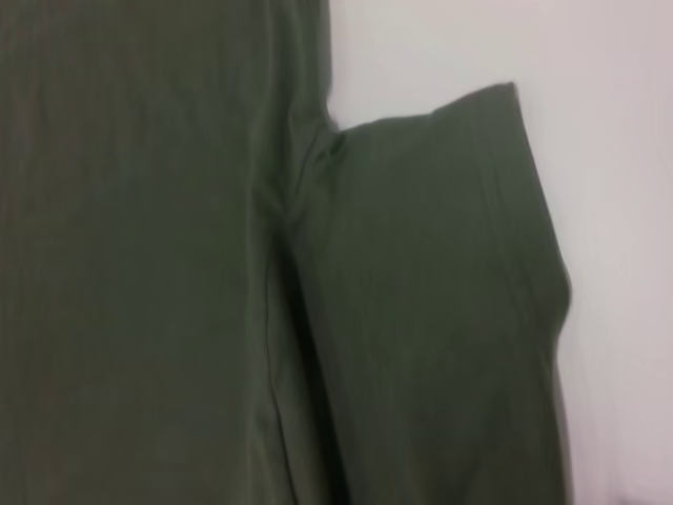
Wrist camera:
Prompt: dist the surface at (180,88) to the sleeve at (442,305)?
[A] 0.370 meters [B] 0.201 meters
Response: [B] 0.201 meters

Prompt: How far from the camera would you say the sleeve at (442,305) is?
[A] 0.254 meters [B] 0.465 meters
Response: [A] 0.254 meters

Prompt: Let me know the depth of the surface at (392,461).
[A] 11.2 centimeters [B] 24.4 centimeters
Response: [B] 24.4 centimeters

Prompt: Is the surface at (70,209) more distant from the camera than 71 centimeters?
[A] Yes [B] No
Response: [B] No

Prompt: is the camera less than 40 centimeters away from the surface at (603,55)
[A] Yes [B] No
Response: [A] Yes

